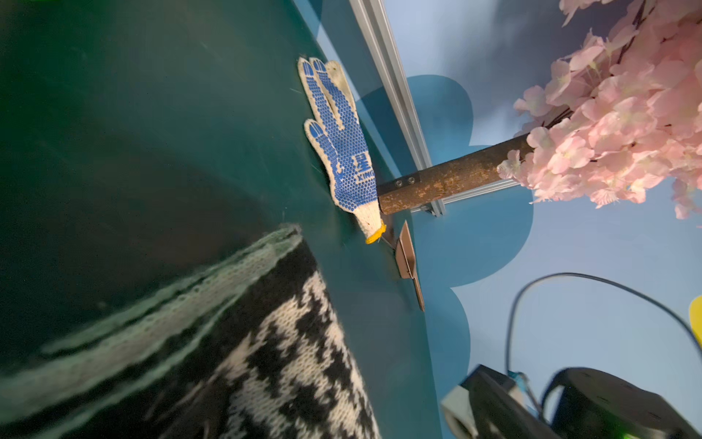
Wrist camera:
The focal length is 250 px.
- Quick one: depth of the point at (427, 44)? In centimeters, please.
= 35.2
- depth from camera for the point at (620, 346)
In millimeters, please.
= 520
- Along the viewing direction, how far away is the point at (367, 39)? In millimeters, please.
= 286
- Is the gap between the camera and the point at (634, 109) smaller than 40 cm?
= Yes
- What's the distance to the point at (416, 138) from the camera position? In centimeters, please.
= 44.5
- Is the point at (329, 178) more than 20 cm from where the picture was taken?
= Yes
